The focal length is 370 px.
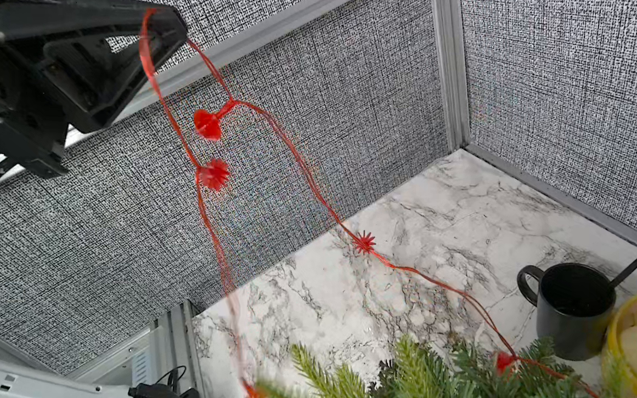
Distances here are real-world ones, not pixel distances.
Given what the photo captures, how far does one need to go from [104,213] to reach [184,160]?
0.166 metres

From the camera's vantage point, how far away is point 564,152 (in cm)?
65.2

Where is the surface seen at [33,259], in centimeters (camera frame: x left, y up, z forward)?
(49.9, -10.3, 68.8)

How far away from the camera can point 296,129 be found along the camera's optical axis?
0.772 metres

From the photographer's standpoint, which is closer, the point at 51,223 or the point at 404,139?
the point at 51,223

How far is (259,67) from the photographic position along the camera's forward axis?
2.279 ft

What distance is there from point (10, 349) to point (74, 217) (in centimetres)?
29.6

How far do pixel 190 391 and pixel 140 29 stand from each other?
0.608 metres

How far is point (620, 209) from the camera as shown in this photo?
58.7 cm

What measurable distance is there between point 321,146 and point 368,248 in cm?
23.0

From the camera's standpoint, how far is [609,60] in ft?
1.683

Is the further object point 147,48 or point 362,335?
point 362,335

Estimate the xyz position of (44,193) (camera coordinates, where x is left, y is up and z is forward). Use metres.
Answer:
(0.450, 0.005, 0.652)

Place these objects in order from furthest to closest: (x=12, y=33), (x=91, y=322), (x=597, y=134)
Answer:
(x=91, y=322)
(x=597, y=134)
(x=12, y=33)

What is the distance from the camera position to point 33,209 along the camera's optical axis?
0.655m

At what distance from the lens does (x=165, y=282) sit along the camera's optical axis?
804 millimetres

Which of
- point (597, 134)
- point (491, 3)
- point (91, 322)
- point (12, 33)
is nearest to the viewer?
point (12, 33)

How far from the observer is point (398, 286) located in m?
0.651

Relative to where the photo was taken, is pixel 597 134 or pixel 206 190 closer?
pixel 597 134

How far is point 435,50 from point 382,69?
0.449 ft

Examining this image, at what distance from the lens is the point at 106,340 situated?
81.2cm

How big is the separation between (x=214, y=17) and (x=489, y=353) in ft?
2.136

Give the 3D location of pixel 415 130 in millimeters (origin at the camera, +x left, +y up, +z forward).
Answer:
(-238, 151, 889)
